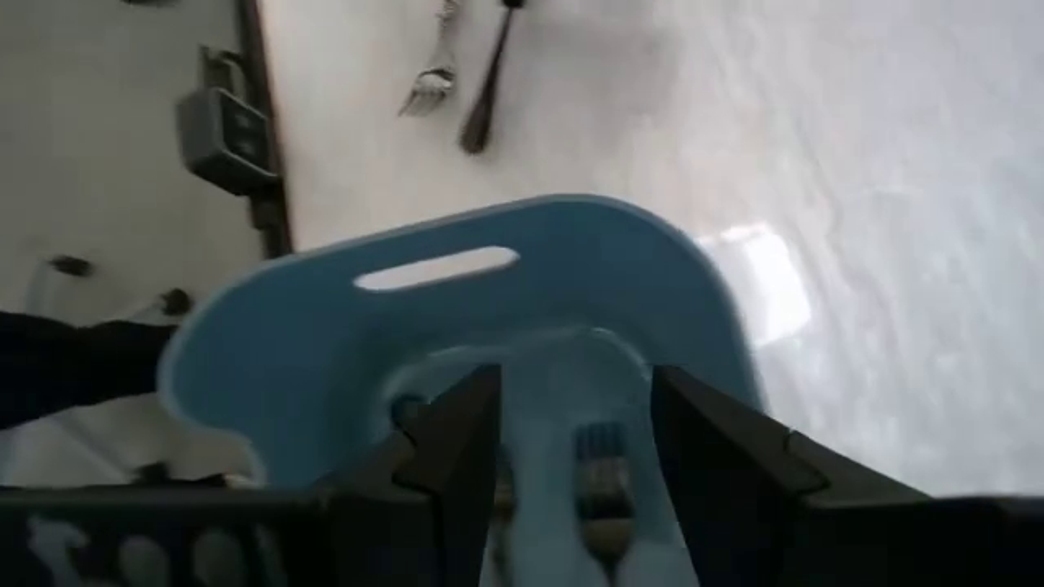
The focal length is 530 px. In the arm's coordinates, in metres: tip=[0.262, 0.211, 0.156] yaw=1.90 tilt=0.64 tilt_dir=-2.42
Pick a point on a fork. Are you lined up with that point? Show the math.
Fork: pixel (436, 79)
Spot straight below the gripper: (634, 407)
Offset right in the image ~ -0.109 m
Offset up in the image ~ 0.195 m
Image right, in the arm's axes = (cos(yaw), sin(yaw)) = (cos(1.90), sin(1.90)) = (-0.323, 0.946)
Image up, in the arm's axes = (-sin(yaw), cos(yaw)) = (-0.946, -0.323)
Move = offset right * image right + offset up * image up = -0.109 * (-0.323, 0.946) + 0.195 * (-0.946, -0.323) = (-0.149, -0.166) m
Target = tip + move = (0.262, 0.211) + (-0.149, -0.166) = (0.113, 0.045) m
Distance to move = sqrt((-0.149)**2 + (-0.166)**2) = 0.223 m
Lined up (within 0.02 m)? 0.223 >= 0.02, so no
